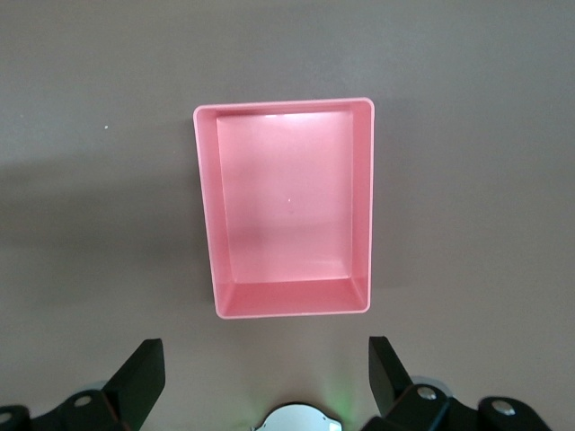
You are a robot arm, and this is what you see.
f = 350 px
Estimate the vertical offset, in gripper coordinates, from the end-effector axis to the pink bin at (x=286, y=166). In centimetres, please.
9.4 cm up.
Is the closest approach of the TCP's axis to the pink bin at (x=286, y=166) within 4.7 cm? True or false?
false
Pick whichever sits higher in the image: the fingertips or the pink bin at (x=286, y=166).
The pink bin at (x=286, y=166).
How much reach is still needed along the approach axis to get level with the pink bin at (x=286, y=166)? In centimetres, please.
Approximately 42.7 cm.
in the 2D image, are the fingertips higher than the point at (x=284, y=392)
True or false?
True.
